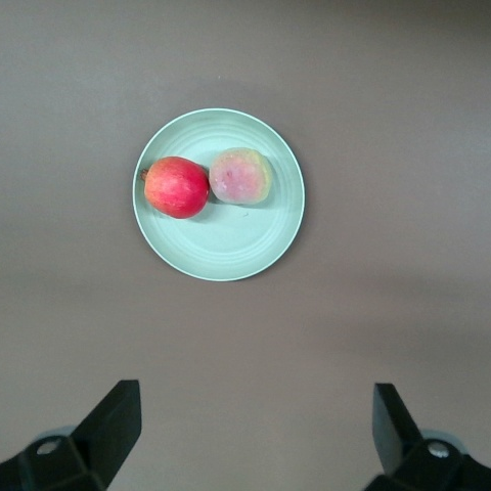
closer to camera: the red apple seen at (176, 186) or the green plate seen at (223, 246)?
red apple
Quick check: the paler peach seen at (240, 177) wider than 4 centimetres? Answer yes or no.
Yes
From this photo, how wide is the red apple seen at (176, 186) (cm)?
8.0
